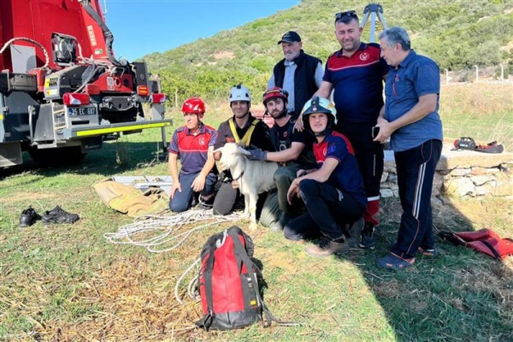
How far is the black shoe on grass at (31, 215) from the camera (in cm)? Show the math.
Opposite edges: (18, 225), (36, 211)
Actual size ≈ 26.0 cm
Size in pixels = √((36 − 18)² + (225 − 211)²) = 23 px
Focal length ≈ 380 px
Distance from the camera = focal length × actual size / size in pixels = 380 × 26.0 / 23 = 429.6 cm
